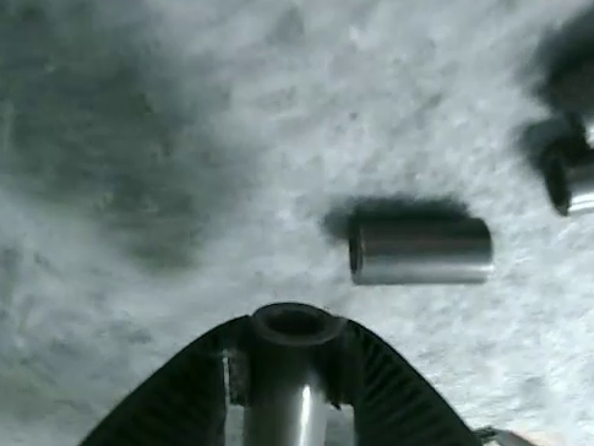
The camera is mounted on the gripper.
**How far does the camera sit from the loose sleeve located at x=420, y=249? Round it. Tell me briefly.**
I'd estimate 13 cm.

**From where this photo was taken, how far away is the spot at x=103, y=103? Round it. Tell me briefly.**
The camera is 12 cm from the spot at x=103, y=103.

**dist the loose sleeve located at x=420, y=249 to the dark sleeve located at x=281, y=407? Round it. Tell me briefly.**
My estimate is 5 cm.

